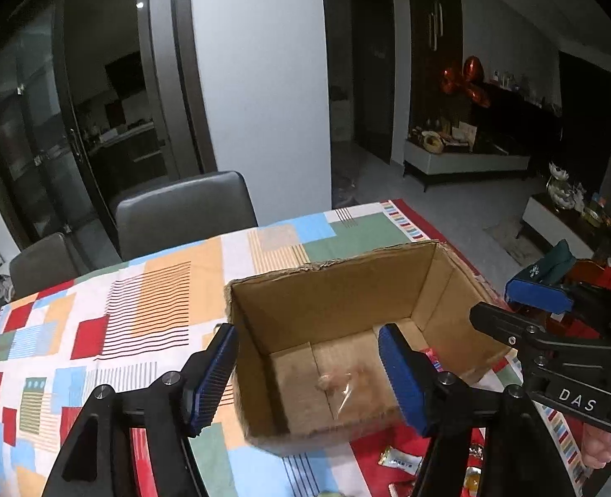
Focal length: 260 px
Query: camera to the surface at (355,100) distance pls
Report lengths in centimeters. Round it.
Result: approx. 298 centimeters
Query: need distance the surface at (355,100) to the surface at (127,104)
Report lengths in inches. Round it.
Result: approx. 121 inches
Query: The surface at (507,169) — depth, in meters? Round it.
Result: approx. 2.25 meters
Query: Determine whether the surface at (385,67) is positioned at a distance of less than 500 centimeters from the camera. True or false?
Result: true
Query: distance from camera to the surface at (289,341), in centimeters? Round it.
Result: approx. 31 centimeters
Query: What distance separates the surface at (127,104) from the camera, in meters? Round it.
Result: approx. 2.42 meters
